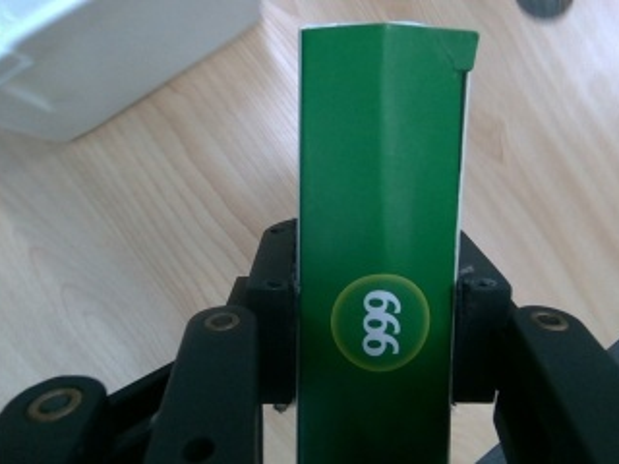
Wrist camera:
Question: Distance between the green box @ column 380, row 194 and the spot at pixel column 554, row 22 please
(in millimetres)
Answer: 315

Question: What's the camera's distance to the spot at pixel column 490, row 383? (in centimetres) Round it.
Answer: 8

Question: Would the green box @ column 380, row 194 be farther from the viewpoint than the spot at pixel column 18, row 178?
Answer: Nope

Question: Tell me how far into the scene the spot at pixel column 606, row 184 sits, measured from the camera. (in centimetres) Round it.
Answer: 31

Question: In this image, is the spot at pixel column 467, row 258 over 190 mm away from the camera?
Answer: Nope

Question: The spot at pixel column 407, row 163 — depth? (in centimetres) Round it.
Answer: 7

